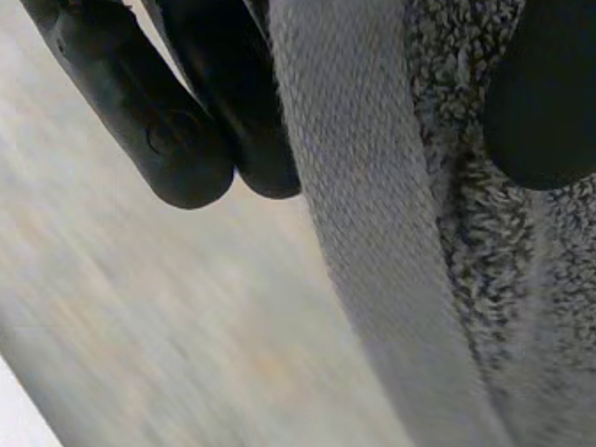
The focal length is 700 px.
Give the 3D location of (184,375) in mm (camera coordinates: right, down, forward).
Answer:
(-88, 120, 561)

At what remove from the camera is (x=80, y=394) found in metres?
0.587

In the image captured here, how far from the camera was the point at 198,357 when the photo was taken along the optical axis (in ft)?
1.821

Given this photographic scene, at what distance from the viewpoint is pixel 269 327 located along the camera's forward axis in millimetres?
535

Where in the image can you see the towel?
(552, 306)

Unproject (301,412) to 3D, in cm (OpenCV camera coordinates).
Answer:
(0.4, 14.6, 54.0)

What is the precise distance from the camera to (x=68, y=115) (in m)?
0.553

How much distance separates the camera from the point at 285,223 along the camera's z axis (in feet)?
1.707

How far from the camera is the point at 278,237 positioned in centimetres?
52.2

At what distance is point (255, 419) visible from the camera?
0.550 m

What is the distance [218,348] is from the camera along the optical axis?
550mm
